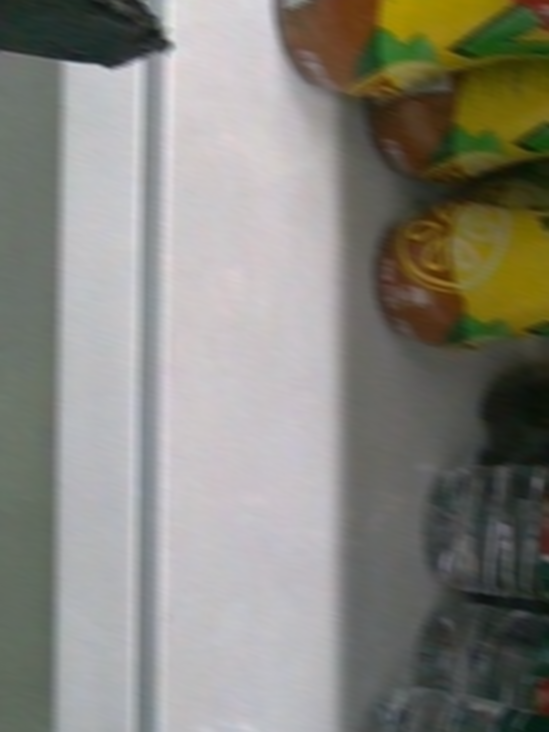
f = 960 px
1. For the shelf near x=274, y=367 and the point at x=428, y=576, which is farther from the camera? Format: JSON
{"answer": "point at x=428, y=576"}
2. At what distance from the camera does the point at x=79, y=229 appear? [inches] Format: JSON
{"answer_in": 13}
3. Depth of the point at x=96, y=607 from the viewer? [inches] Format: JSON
{"answer_in": 12}
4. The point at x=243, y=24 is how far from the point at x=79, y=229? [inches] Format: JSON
{"answer_in": 4}
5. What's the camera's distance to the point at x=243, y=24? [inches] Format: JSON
{"answer_in": 14}
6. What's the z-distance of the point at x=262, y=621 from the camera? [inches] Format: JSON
{"answer_in": 14}
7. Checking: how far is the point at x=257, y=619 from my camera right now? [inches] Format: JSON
{"answer_in": 14}
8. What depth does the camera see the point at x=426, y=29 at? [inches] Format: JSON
{"answer_in": 13}
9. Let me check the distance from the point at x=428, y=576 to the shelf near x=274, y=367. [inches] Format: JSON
{"answer_in": 7}
